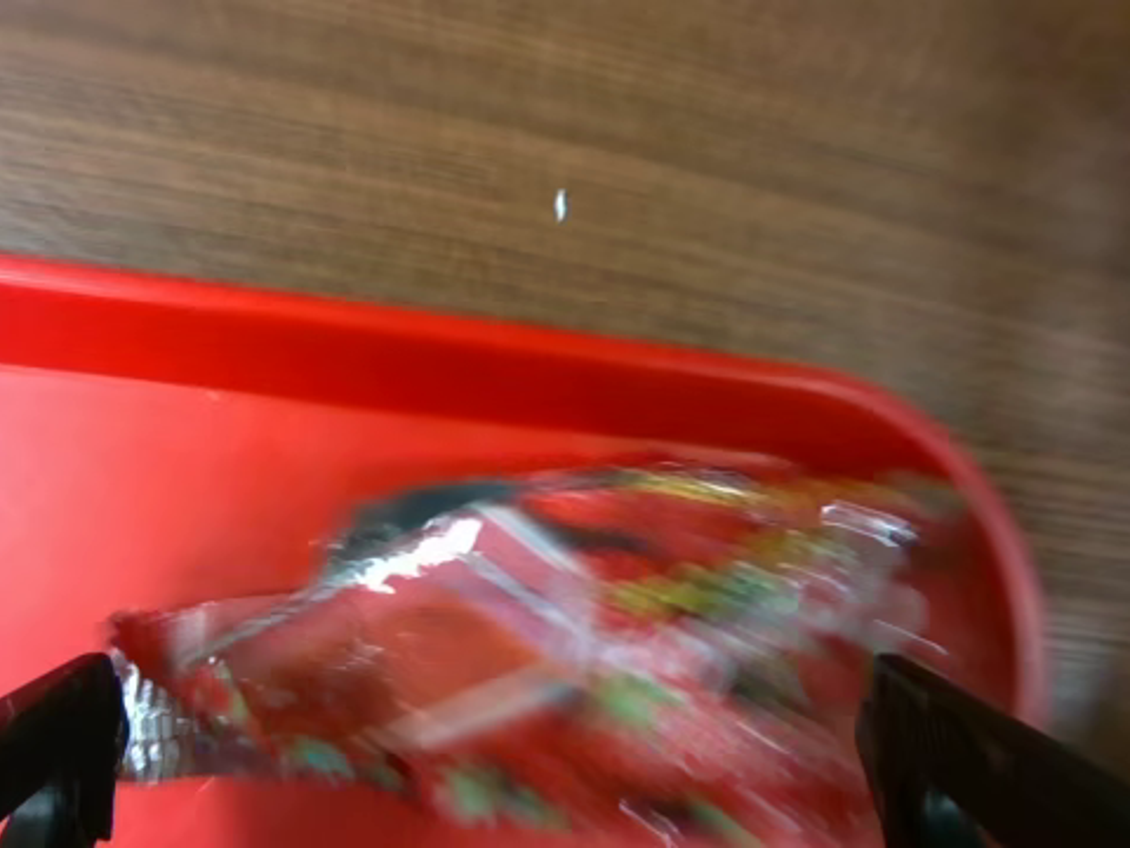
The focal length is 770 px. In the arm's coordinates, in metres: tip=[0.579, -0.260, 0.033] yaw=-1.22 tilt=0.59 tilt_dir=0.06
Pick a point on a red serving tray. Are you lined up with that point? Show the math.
Red serving tray: pixel (97, 439)
Going straight down, the gripper lands at: (462, 657)
Error right in the image ≈ -0.057 m
Error up in the image ≈ 0.034 m
Image right, in the arm's axes = (cos(yaw), sin(yaw)) = (cos(-1.22), sin(-1.22)) = (0.344, -0.939)
Image up, in the arm's axes = (-sin(yaw), cos(yaw)) = (0.939, 0.344)
Move = error right × image right + error up × image up = -0.057 × (0.344, -0.939) + 0.034 × (0.939, 0.344) = (0.012, 0.065) m
Target = tip + move = (0.579, -0.260) + (0.012, 0.065) = (0.591, -0.195) m
Length of the move = √(0.012² + 0.065²) = 0.066 m
Lined up (within 0.02 m)? 0.066 ≥ 0.02, so no
